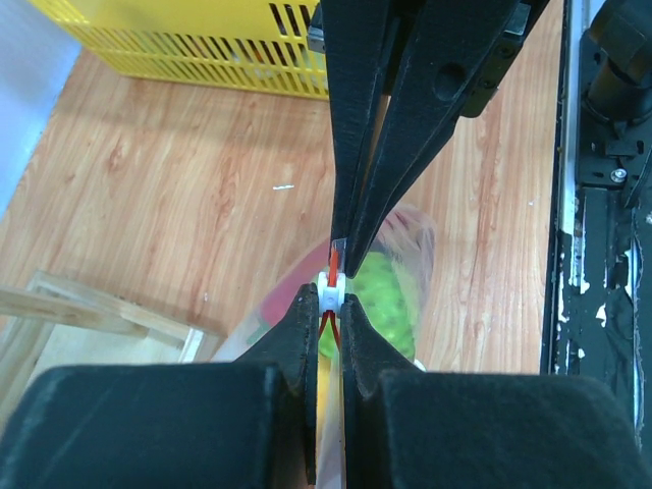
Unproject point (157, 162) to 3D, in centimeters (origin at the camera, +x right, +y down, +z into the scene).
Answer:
(-23.5, -11.5, 53.2)

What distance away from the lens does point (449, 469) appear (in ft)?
0.10

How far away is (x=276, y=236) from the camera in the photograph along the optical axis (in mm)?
461

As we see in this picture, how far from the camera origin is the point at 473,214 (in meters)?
0.42

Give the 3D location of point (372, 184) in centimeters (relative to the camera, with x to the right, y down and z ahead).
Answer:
(1.3, -2.0, 12.8)

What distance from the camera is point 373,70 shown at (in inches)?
4.23

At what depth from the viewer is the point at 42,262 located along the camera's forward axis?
20.44 inches

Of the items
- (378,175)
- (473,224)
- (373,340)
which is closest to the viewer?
(373,340)

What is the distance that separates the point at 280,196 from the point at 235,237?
7.3 centimetres

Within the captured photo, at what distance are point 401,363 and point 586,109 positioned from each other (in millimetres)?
460

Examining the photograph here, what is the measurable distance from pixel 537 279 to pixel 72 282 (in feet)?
1.61

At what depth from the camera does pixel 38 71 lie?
0.60m

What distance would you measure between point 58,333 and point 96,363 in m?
0.07

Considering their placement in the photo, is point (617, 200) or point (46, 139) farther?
point (46, 139)

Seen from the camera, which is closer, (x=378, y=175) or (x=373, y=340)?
(x=373, y=340)

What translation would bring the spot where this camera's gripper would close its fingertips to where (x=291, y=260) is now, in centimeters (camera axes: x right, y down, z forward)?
(-4.5, -0.5, 29.8)

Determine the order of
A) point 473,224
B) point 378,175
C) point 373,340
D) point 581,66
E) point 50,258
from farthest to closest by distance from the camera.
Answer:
1. point 50,258
2. point 581,66
3. point 473,224
4. point 378,175
5. point 373,340

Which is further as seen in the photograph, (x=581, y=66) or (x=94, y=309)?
(x=581, y=66)

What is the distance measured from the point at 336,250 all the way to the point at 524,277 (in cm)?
31.1

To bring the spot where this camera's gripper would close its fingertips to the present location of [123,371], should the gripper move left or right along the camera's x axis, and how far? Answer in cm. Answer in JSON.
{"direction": "left", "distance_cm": 1.7}

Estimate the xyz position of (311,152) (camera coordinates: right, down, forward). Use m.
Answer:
(-0.026, -0.117, 0.487)

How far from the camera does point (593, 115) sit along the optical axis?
416 millimetres

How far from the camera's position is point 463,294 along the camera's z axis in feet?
1.30

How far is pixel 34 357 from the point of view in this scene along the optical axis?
46.1 cm

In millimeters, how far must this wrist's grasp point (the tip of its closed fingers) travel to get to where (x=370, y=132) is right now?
62

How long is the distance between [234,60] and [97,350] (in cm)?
37.4

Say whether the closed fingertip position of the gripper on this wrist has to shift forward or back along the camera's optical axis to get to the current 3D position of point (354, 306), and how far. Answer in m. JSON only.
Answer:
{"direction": "back", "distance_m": 0.026}
